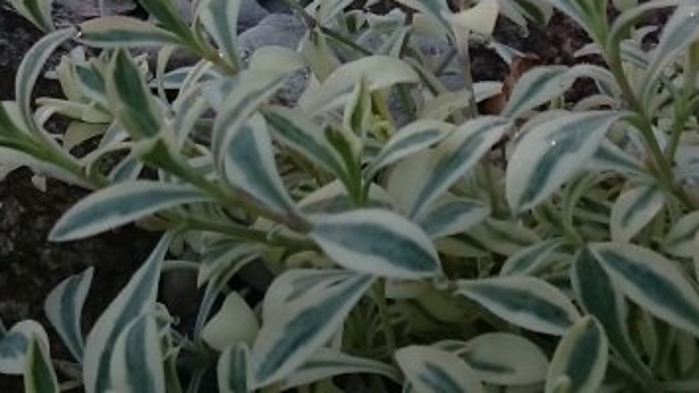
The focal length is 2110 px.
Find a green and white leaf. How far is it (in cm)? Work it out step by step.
Location: (376, 243)
Endpoints: (309, 220), (437, 261)
Apparent size = √((437 - 309)² + (261 - 220)²) = 134 px
Physical size ≈ 2.1 cm
Depth = focal length × physical size / apparent size = 2110 × 2.1 / 134 = 33.1 cm
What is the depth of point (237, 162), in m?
0.345
